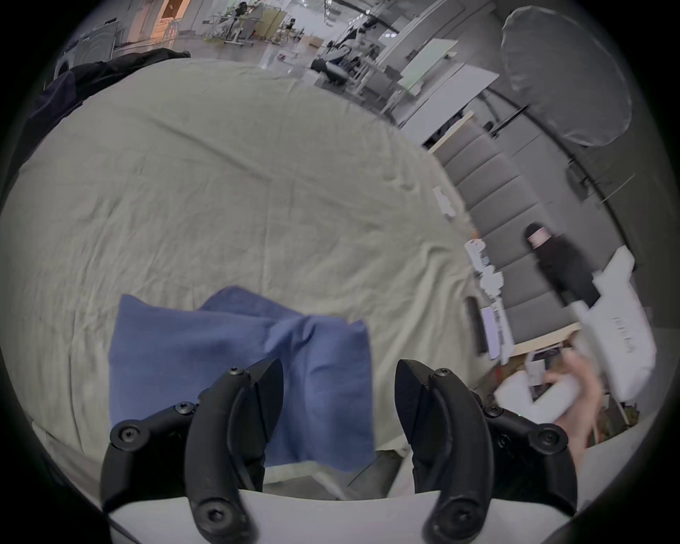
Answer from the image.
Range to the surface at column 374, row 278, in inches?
It's about 12.0 in away.

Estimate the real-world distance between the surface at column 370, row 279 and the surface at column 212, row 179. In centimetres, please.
26.7 cm

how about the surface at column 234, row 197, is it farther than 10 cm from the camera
Yes.

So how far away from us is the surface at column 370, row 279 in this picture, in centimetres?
That's 29.8 cm.

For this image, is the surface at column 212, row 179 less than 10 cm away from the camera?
No.

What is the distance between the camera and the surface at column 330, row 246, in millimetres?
Close to 281 mm.

